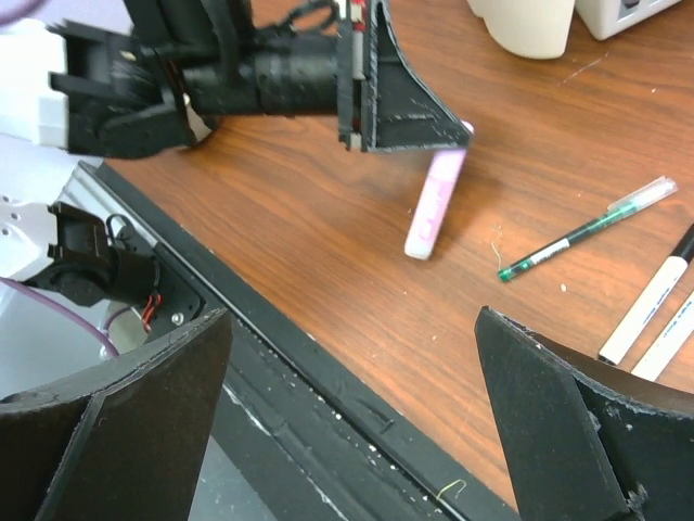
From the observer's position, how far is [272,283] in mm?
458

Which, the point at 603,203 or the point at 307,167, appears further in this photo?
the point at 307,167

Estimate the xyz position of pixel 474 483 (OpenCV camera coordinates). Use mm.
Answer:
(92, 168, 328)

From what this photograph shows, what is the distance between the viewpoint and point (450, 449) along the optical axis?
341 mm

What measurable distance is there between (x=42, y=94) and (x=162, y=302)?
30.4 centimetres

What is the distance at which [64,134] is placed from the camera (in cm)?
27.0

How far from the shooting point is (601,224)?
32.5 cm

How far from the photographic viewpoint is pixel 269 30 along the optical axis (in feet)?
0.951

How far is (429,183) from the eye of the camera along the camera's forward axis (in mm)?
342

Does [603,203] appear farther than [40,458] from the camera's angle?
Yes

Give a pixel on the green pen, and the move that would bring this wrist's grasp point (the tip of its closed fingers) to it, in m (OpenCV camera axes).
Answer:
[575, 234], offset (0.173, -0.043, 0.182)

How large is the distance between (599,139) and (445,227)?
0.143m

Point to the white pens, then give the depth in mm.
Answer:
(651, 314), 299 mm

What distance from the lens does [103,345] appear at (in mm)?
543

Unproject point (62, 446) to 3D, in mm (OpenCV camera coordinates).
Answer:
(-45, 27, 65)

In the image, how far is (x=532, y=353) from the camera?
4.05 inches

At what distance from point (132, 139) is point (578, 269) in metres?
0.339

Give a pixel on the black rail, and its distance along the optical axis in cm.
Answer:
(272, 358), 43.4 cm

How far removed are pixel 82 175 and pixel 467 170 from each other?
605 mm

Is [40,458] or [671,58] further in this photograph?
[671,58]
